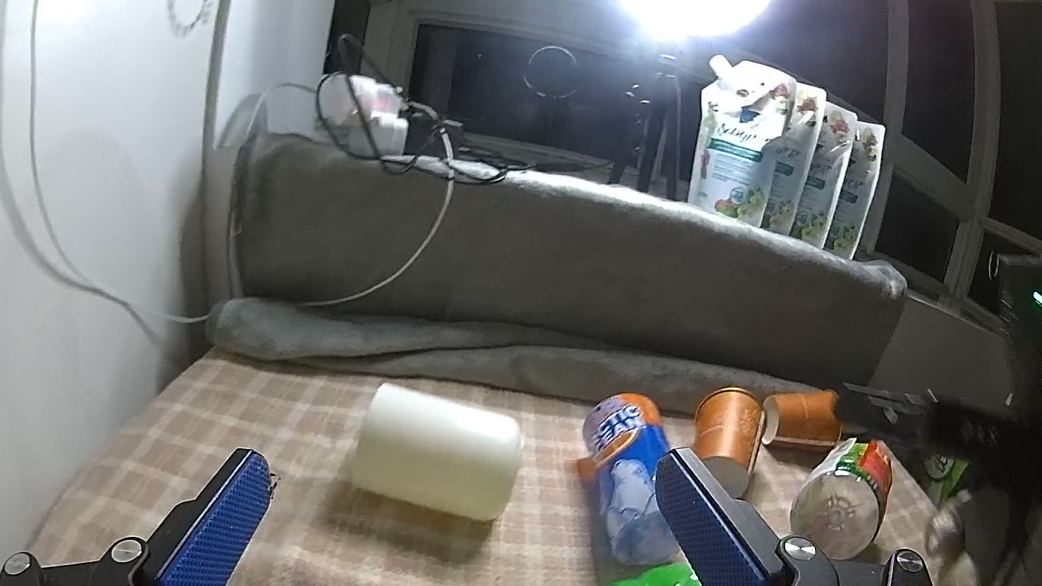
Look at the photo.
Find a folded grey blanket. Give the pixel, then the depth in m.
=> (548,256), 0.428m
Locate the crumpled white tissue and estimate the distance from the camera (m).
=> No crumpled white tissue in view, so I can't say.
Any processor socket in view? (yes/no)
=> No
